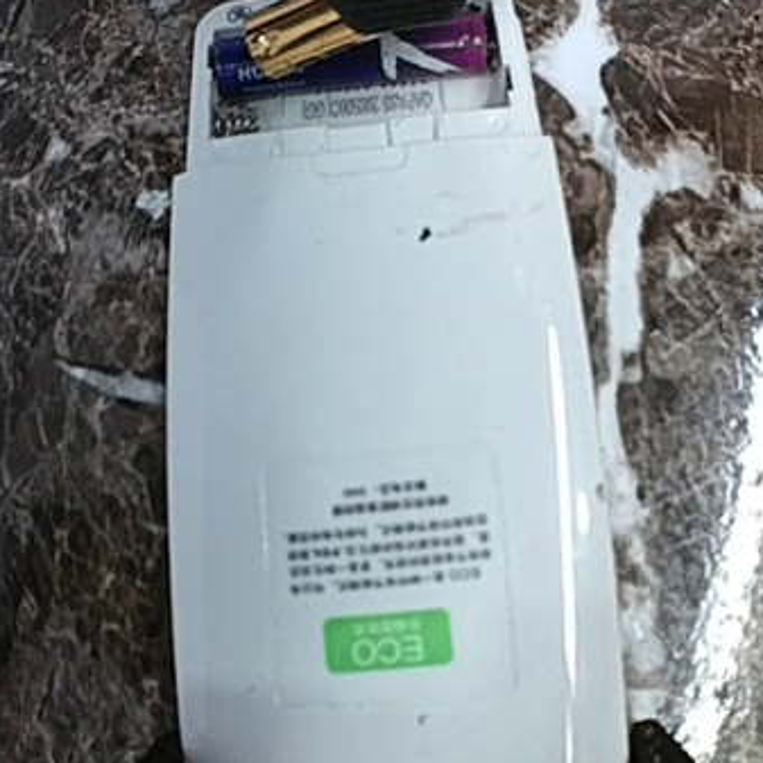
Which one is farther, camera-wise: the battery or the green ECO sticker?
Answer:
battery
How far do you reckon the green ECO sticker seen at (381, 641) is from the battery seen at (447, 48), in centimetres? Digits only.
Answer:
8
